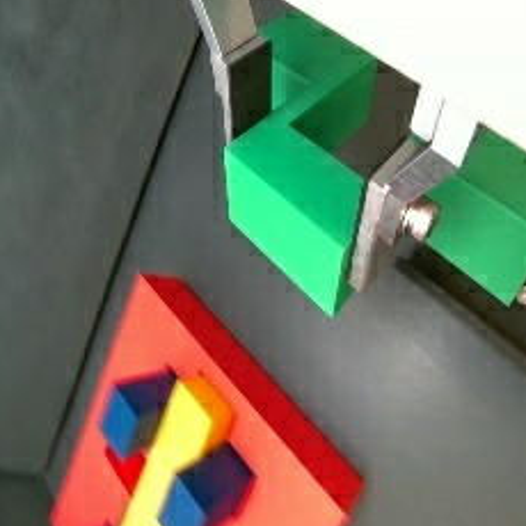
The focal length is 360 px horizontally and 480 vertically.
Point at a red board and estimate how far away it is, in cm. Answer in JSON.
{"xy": [305, 492], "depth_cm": 24.9}
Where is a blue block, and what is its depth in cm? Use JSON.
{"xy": [204, 495], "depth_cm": 23.1}
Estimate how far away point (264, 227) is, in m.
0.158
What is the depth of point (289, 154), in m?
0.154
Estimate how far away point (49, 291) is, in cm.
40.2
